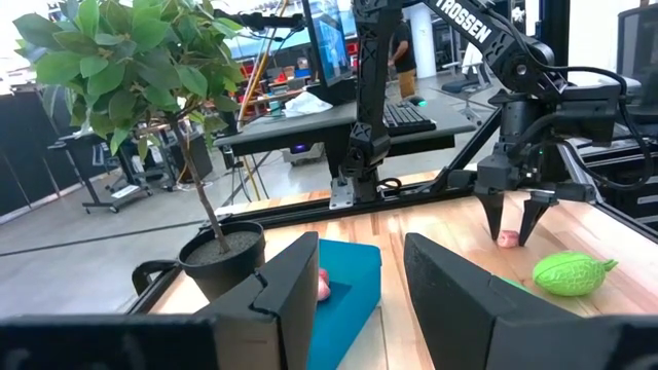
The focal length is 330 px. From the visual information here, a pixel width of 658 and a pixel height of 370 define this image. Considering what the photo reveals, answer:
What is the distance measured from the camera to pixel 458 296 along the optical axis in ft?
0.23

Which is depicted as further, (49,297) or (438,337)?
(49,297)

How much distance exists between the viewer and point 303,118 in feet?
3.98

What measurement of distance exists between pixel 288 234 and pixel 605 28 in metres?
3.62

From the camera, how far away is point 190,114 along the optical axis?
46.9 cm

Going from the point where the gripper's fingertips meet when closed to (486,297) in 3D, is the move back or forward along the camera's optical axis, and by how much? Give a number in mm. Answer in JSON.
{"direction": "back", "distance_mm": 46}

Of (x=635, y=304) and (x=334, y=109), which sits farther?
(x=334, y=109)

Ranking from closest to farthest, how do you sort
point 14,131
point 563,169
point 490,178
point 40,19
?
1. point 40,19
2. point 490,178
3. point 563,169
4. point 14,131

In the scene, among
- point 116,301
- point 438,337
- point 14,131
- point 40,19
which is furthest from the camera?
point 14,131

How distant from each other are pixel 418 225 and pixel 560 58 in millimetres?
405

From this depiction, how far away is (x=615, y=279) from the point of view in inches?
17.66

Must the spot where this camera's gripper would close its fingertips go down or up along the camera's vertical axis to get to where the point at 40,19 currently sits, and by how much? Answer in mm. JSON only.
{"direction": "up", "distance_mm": 181}

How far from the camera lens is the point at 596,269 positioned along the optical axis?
0.41 m

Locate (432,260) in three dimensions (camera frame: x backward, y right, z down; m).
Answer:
(-0.083, 0.025, 0.018)

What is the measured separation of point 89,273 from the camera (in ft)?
8.25

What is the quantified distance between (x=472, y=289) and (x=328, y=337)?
350 mm

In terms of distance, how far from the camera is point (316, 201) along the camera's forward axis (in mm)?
857

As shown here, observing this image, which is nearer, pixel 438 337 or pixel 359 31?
pixel 438 337

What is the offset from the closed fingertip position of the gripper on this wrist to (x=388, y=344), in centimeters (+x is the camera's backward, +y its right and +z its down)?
(-31.4, 6.2, 18.1)

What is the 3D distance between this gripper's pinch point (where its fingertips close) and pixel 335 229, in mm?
640

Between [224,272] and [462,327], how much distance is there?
459 mm

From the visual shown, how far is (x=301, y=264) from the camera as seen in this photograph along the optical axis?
0.08 meters

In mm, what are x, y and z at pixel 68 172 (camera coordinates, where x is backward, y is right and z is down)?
(-4168, -3337, -205)

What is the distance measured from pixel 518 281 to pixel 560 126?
0.22 meters

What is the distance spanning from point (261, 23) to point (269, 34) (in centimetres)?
13.9

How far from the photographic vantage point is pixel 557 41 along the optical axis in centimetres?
59.2

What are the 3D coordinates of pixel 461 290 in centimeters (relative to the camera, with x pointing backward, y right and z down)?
(-6.8, 2.7, 2.1)
